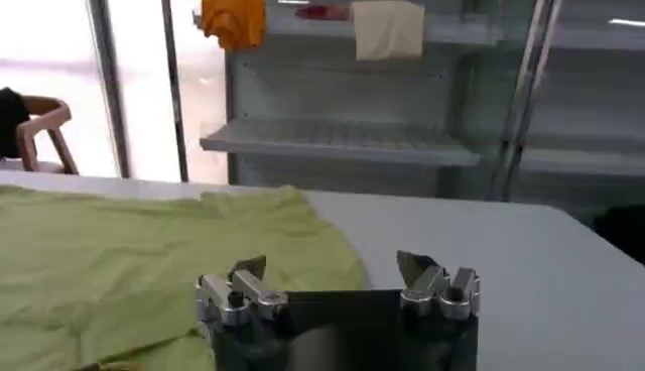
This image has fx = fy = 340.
**how about the T-shirt located at (131, 252), is it farther than 75 cm from the camera
Yes or no?**
no

**More than 200 cm between the camera and the point at (485, 187)? Yes or no?**
no

**Where along the depth axis is the point at (71, 229), counting from the camera (cm)?**
39.8

**Need depth of the point at (34, 343) from the camera. In cm, please.**
24.4

**Measure the straight-line distance from the point at (108, 72) to the T-shirt located at (131, 252). In cm, please.**
166.9

**Which one is farther, camera-wise: the point at (577, 142) or the point at (191, 97)?**
point at (191, 97)

**The point at (108, 72): more than 300 cm from the lens or not? Yes or no?**
no

